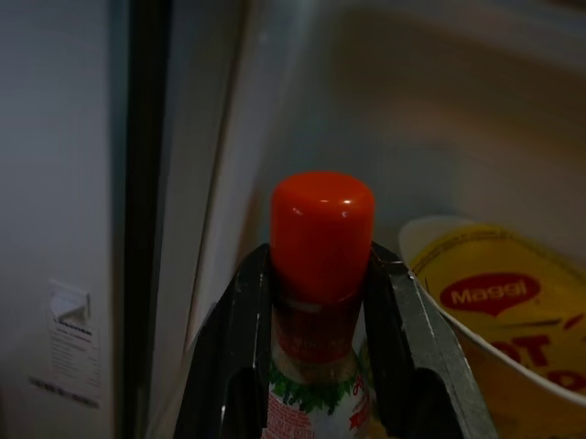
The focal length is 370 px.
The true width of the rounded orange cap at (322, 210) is 2 centimetres.
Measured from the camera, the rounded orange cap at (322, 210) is 8 centimetres away.
